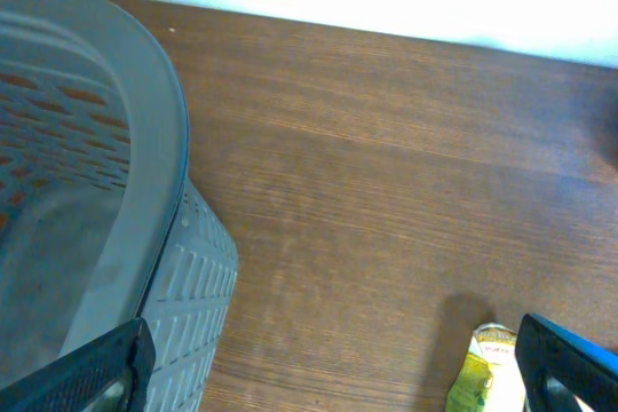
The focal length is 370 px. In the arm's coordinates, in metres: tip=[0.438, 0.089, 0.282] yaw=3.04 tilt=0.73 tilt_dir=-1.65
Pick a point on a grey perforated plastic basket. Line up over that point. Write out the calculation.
Grey perforated plastic basket: pixel (93, 142)
Going straight down, the gripper lands at: (340, 318)
Gap right in the image ≈ -0.185 m
Gap up in the image ≈ 0.126 m
Image right, in the arm's axes = (cos(yaw), sin(yaw)) = (cos(3.04), sin(3.04)) = (-0.995, 0.101)
Image up, in the arm's axes = (-sin(yaw), cos(yaw)) = (-0.101, -0.995)
Move = gap right × image right + gap up × image up = -0.185 × (-0.995, 0.101) + 0.126 × (-0.101, -0.995) = (0.171, -0.144) m
Target = tip + move = (0.438, 0.089) + (0.171, -0.144) = (0.609, -0.055) m
Length of the move = √(0.171² + (-0.144)²) = 0.224 m
Lined up to begin with (within 0.02 m)? 0.224 ≥ 0.02, so no
